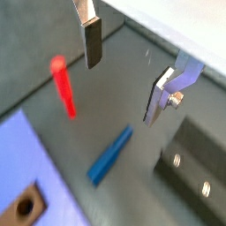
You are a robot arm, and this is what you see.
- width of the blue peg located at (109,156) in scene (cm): 2.1
